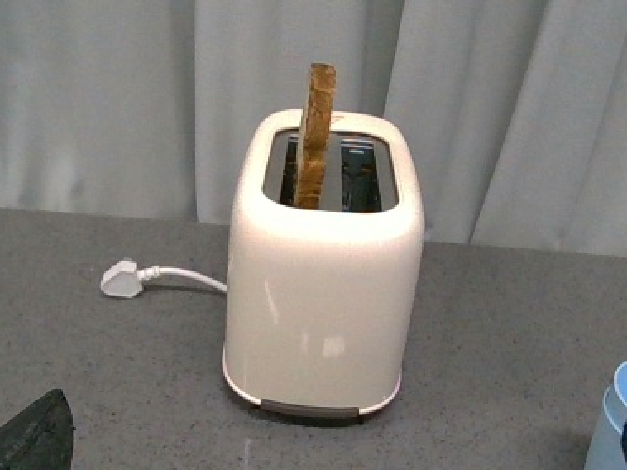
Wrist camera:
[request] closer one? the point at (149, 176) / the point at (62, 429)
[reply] the point at (62, 429)
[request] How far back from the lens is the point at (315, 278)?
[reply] roughly 413 mm
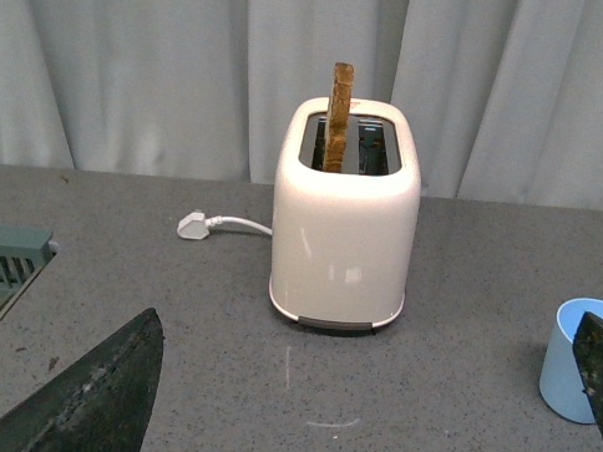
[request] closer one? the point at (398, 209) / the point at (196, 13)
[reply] the point at (398, 209)
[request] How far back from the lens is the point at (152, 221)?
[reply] roughly 649 mm
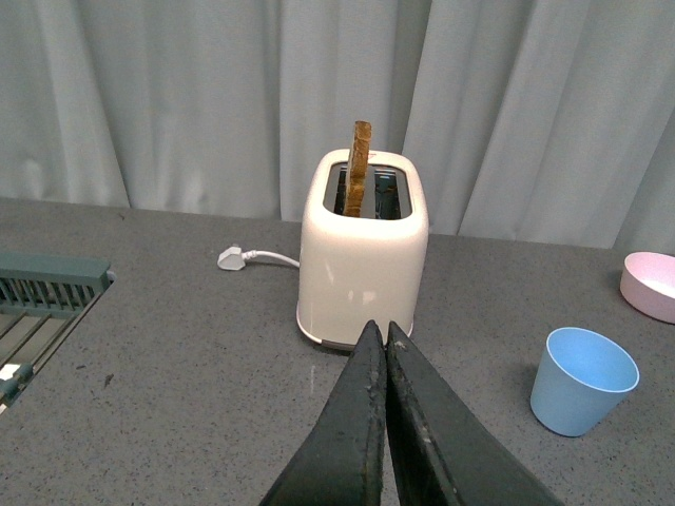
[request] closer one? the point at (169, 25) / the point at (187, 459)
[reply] the point at (187, 459)
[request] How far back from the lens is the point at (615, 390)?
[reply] roughly 343 mm
